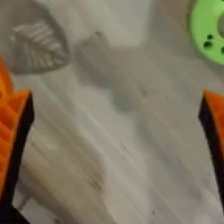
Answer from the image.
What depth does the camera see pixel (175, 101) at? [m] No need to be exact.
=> 0.42 meters
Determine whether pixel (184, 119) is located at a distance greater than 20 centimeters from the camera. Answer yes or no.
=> yes
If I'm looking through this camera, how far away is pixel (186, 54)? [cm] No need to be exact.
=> 40 centimeters
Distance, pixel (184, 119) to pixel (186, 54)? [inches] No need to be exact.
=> 3 inches
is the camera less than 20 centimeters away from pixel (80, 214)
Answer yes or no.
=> no
